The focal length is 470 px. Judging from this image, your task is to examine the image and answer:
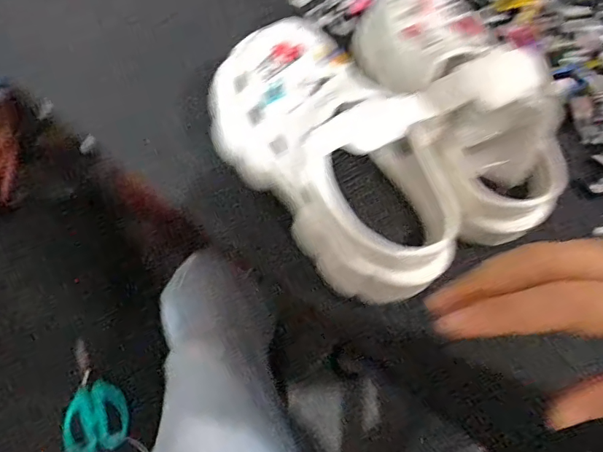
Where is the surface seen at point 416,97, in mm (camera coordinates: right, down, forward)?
(83, -94, 347)

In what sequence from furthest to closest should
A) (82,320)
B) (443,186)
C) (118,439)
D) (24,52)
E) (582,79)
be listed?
1. (82,320)
2. (24,52)
3. (118,439)
4. (582,79)
5. (443,186)

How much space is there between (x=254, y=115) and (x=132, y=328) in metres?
0.625

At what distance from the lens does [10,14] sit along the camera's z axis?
2.433ft

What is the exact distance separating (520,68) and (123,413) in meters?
0.636

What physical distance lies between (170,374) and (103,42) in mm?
562

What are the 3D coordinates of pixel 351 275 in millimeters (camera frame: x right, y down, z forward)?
(37, 37, 368)

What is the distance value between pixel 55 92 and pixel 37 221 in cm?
23.4

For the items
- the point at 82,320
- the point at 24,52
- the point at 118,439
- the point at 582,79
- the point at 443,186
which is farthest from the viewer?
the point at 82,320

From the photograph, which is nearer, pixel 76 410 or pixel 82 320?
pixel 76 410

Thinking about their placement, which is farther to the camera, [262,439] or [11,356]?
[11,356]

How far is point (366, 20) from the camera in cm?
47.9

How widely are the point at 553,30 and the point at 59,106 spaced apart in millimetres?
762

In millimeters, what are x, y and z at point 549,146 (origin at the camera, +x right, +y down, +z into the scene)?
(185, -60, 368)

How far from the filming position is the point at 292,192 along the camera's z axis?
1.225 feet

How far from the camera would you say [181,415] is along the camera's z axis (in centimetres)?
53.4

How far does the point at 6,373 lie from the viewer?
2.633 feet

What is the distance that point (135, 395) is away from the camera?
2.781 feet

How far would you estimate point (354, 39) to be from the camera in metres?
0.490

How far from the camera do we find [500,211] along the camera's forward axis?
37.6cm

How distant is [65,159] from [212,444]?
0.585 meters

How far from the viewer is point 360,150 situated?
0.327 m
